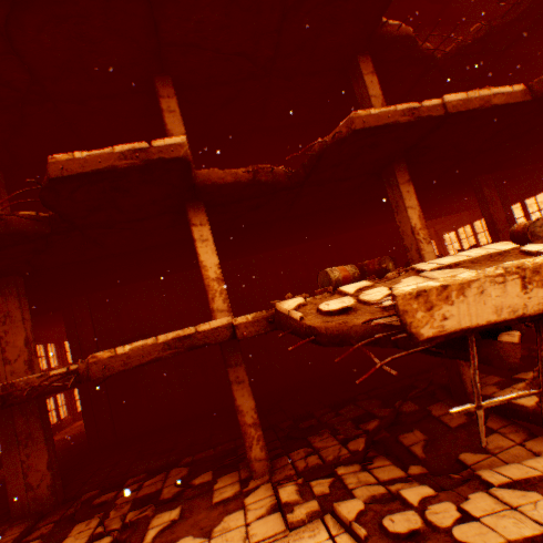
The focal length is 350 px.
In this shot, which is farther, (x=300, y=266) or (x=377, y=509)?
(x=300, y=266)

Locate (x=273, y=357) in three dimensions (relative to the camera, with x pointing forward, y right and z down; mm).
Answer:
(15023, 125, 3608)

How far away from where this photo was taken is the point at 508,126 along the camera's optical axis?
320 inches

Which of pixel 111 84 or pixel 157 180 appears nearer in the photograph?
pixel 157 180

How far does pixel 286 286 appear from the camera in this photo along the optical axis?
51.1 feet

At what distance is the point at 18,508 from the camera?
880 centimetres

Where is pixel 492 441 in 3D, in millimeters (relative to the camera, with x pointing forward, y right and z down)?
(6530, 4239, 3250)

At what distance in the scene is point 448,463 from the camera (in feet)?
21.1

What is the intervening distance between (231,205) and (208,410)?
30.5 ft

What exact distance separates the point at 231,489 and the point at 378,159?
7583mm

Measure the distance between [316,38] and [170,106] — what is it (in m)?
3.69

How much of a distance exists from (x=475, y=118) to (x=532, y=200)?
198ft

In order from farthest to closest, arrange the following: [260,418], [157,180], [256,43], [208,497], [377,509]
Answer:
[260,418]
[256,43]
[208,497]
[157,180]
[377,509]

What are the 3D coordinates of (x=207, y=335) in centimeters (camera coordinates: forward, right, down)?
(539, -93, 95)

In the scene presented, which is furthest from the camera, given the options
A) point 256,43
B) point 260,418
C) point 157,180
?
point 260,418

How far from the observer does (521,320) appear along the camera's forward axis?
2923 mm

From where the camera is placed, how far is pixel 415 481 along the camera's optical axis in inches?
224

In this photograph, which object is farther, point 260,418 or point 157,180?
point 260,418

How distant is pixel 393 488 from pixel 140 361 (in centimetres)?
440

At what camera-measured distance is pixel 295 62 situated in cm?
872

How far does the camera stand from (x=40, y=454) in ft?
29.6

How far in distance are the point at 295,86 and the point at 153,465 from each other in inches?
423

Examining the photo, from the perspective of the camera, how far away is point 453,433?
717cm
